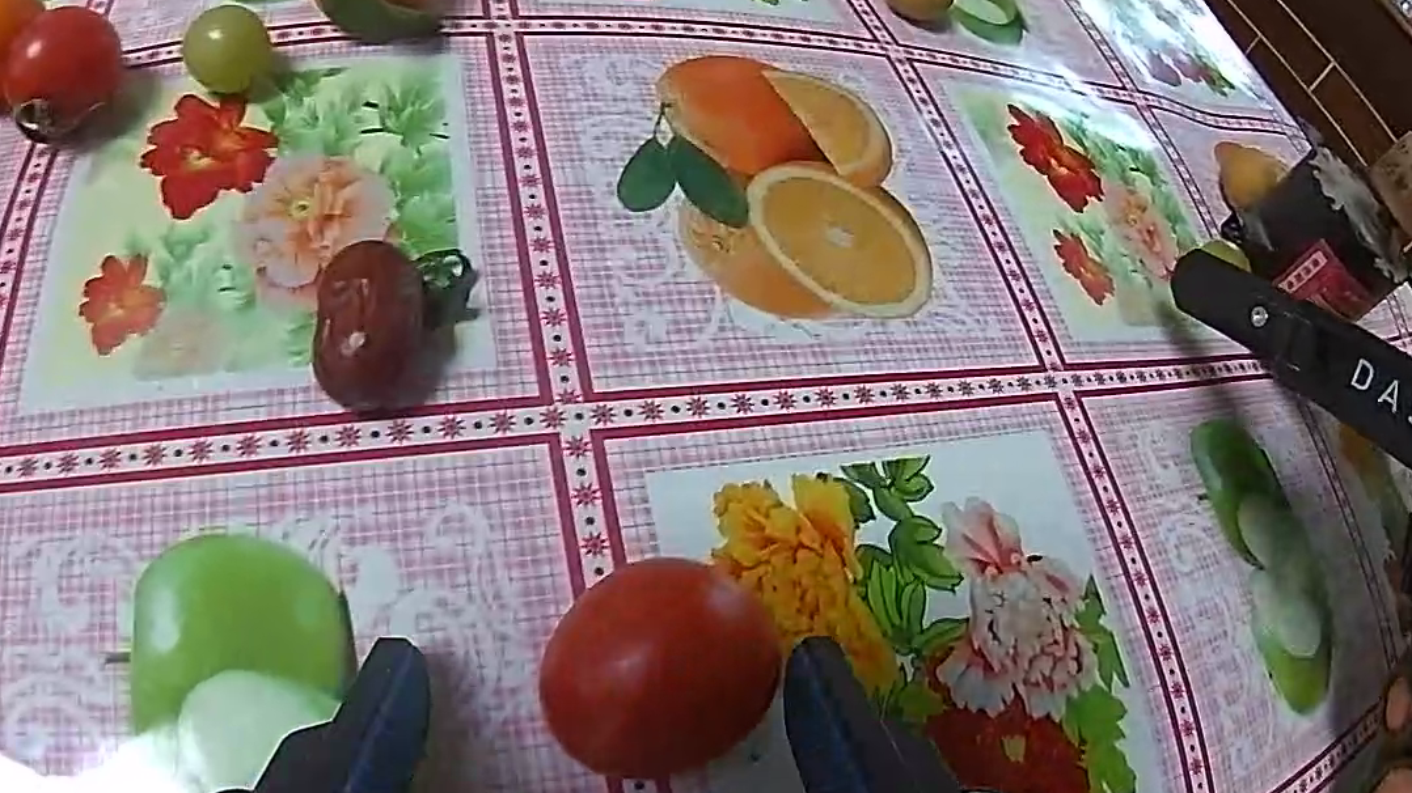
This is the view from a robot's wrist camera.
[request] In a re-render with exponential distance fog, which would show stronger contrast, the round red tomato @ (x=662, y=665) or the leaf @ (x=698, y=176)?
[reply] The round red tomato.
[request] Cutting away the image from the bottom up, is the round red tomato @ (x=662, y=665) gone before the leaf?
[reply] Yes.
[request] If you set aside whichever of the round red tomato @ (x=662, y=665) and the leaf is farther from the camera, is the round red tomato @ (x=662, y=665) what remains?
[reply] Yes.
